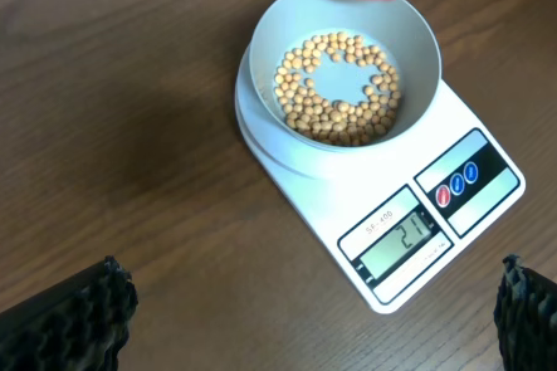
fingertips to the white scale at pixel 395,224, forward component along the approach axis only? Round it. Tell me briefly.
Estimated 6in.
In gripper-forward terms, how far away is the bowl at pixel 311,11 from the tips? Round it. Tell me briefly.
9in along the approach axis.
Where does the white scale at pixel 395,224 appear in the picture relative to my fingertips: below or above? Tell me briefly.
The white scale at pixel 395,224 appears above the fingertips in the picture.
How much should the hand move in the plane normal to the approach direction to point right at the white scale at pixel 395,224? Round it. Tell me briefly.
It's 2in right and 4in down.
